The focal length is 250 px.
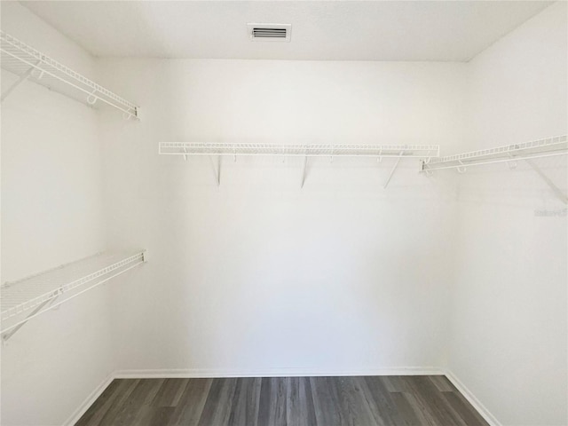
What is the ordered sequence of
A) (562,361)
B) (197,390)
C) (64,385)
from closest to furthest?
(562,361), (64,385), (197,390)

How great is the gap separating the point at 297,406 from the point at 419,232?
1595mm

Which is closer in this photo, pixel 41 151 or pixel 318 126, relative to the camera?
pixel 41 151

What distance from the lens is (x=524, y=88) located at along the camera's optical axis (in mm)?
1464

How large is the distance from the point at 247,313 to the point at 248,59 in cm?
199

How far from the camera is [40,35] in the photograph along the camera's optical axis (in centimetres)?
141

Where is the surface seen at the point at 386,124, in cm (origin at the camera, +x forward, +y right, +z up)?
(194, 80, 69)

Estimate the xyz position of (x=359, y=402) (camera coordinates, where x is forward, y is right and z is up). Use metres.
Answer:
(1.79, 0.55, -1.37)

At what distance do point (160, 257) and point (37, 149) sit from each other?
3.29 ft

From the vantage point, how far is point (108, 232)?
193cm

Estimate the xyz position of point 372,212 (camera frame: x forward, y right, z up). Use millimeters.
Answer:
(1986, 708, 4)

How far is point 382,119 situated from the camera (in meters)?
1.94

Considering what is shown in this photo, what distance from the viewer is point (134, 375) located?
6.63 ft

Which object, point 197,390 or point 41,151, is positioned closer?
point 41,151

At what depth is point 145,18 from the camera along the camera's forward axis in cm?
144

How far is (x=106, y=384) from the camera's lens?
193 centimetres

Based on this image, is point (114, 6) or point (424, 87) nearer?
point (114, 6)

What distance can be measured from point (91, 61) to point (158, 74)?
466 mm

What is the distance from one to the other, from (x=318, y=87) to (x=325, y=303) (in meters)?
1.72

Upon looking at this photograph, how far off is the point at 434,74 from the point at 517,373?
2.09 meters

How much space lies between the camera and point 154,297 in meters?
1.99

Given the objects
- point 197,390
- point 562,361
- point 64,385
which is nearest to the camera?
point 562,361

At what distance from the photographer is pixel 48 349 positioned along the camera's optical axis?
1434 millimetres
